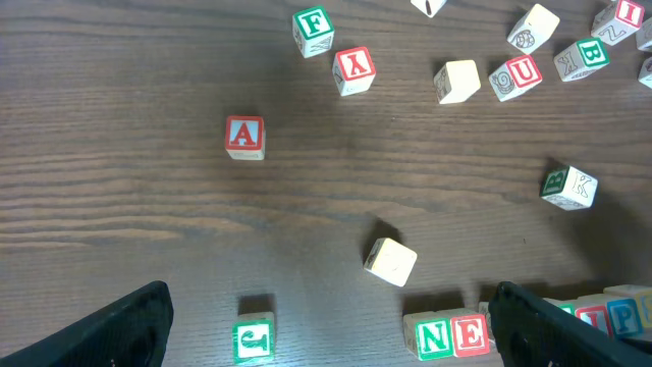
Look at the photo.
Seen from the camera, is the motion right or left when the hand shifts sideways from where the pale block at pixel (455, 77) is to where the green-lettered cube at pixel (313, 30) is? Left
If I tell you to grab whichever is farther right in the image, which do you take, the pale block at pixel (455, 77) or the green-lettered cube at pixel (313, 30)? The pale block
